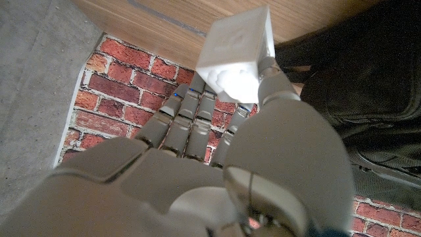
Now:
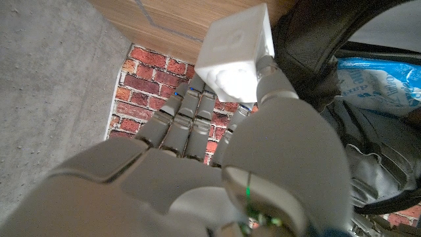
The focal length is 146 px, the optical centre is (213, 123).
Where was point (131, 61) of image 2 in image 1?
[100, 57]
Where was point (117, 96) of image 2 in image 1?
[77, 103]
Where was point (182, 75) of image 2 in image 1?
[171, 80]
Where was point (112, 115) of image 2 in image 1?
[69, 129]
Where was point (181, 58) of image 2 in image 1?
[170, 58]
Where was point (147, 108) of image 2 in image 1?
[121, 121]
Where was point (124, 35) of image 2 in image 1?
[91, 20]
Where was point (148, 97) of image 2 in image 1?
[124, 106]
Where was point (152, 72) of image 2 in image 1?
[131, 74]
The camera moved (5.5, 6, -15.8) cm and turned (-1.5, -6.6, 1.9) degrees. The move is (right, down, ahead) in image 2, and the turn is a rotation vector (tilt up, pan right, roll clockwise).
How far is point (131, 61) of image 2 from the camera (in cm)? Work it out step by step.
In image 1: (100, 57)
Lens distortion: small, but non-square pixels can throw off triangulation
Estimated depth ≈ 73.6 cm
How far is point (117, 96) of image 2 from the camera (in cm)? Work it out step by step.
In image 1: (77, 103)
Lens distortion: small
Corrected for the turn = (77, 103) rotated by (1.5, 6.6, -1.9) degrees = (105, 105)
Parallax in x = 105 - 117 = -12 px
Pixels from centre = 105 - 213 = -108 px
Depth = (focal length × move right - pixels from centre × move ahead) / parallax = (146 × 5.5 - (-108) × (-15.8)) / (-12) = (803 - 1706.4) / (-12) = -903.4 / (-12) = 75.3 cm
